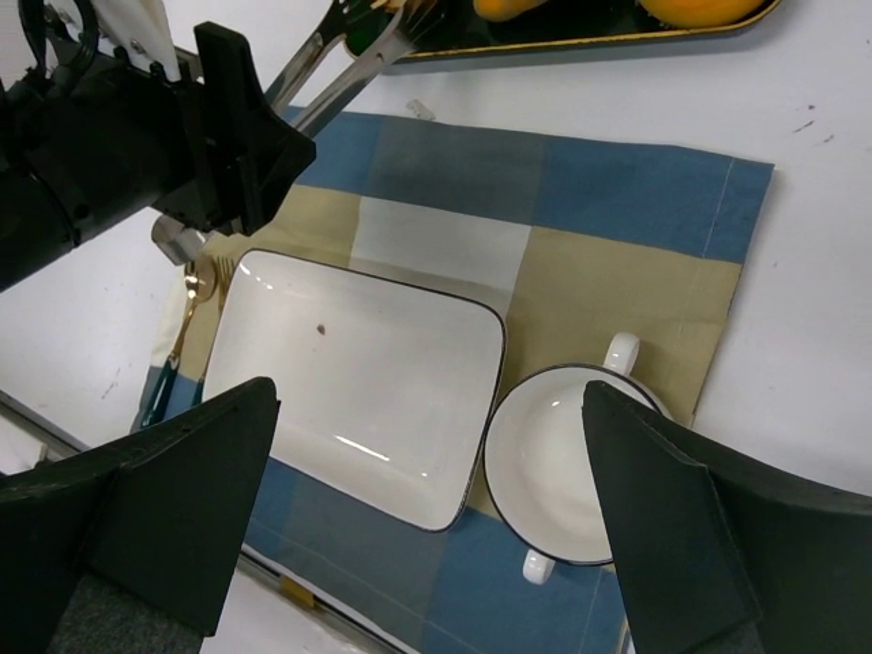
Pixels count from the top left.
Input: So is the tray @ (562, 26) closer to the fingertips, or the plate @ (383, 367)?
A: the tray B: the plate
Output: B
